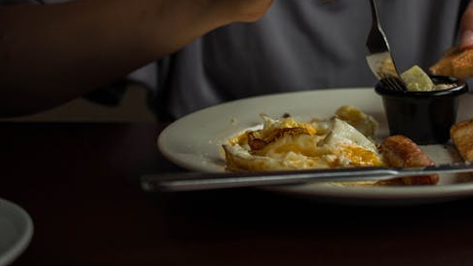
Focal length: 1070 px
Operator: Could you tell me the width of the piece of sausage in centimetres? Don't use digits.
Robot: two centimetres
